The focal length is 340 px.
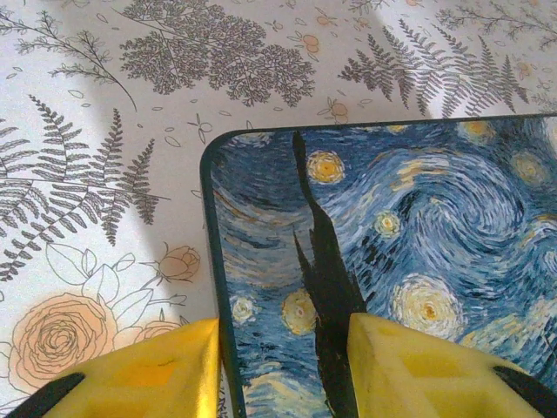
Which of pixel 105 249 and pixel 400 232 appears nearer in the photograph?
pixel 400 232

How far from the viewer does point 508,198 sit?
0.12 meters

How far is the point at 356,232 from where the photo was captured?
0.349 feet

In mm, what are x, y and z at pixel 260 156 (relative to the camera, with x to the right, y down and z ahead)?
(-7, -17, 108)

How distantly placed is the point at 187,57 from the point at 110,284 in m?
0.14

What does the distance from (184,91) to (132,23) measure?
6.0 centimetres

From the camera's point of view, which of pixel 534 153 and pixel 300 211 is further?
pixel 534 153

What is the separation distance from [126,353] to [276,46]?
21.5 centimetres

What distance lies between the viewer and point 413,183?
11.8cm

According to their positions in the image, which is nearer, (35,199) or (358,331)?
(358,331)

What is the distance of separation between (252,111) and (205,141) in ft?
0.12

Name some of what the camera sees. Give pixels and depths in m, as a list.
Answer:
- tin [419,225]: 0.112 m

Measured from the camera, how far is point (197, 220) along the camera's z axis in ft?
0.57

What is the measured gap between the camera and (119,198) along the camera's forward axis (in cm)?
17.1

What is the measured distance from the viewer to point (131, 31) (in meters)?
0.21

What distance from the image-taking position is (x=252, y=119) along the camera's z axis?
0.672 ft

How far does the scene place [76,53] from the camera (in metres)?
0.20

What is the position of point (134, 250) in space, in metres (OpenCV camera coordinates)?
(-0.071, 0.020, 0.163)
